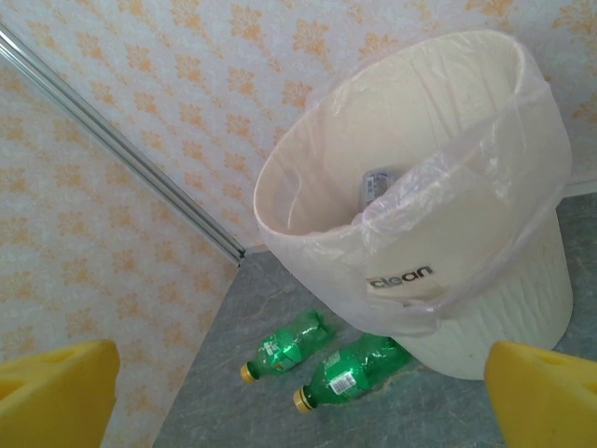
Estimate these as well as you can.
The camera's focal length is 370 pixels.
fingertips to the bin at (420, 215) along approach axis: 12 centimetres.
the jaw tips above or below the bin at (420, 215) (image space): Below.
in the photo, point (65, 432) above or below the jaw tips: Below.
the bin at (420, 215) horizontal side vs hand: Right.
